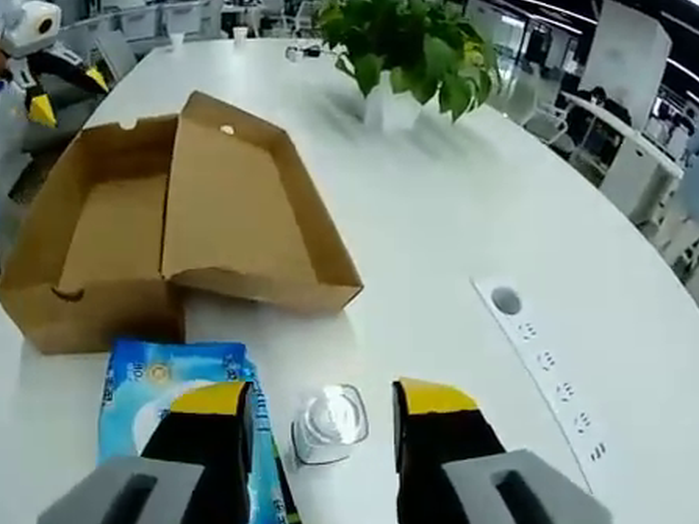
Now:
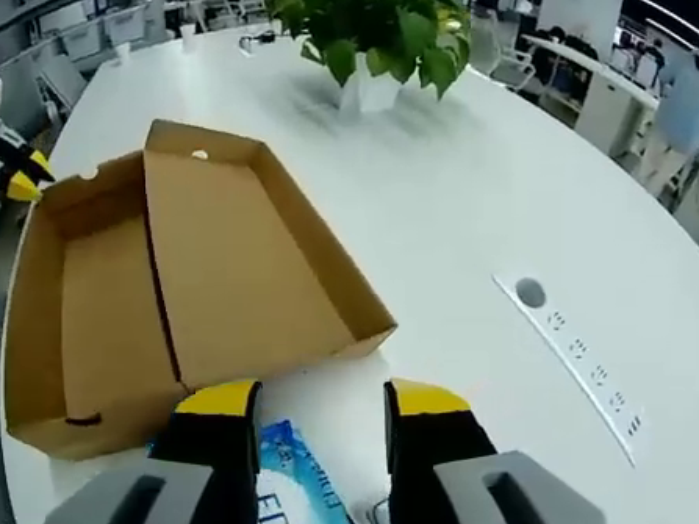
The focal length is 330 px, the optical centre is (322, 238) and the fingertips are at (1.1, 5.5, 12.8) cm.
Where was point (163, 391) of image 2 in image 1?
[143, 279]
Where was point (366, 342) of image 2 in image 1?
[329, 291]
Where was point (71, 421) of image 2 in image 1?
[55, 292]
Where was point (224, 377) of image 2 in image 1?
[197, 274]
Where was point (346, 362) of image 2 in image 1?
[314, 314]
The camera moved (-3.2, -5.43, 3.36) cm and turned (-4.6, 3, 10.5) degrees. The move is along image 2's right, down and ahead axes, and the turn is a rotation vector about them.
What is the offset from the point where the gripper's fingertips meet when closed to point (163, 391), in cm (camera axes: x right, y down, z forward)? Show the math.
In image 1: (143, 279)
Lens distortion: too large to triangulate
Depth: about 15.8 cm
Right of the camera: about -9.1 cm
Down from the camera: about 8.8 cm
From the fingertips = (right, down, depth) - fingertips = (-9.1, 8.8, 15.8) - (1.1, 5.5, 12.8) = (-10.2, 3.3, 3.0) cm
Would closing now pinch that exact spot? no
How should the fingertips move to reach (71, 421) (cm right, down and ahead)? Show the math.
In image 1: (55, 292)
Lens distortion: too large to triangulate
Depth: about 13.7 cm
Right of the camera: about -15.7 cm
Down from the camera: about 11.5 cm
From the fingertips = (right, down, depth) - fingertips = (-15.7, 11.5, 13.7) - (1.1, 5.5, 12.8) = (-16.8, 6.0, 0.9) cm
Would closing now pinch that exact spot? no
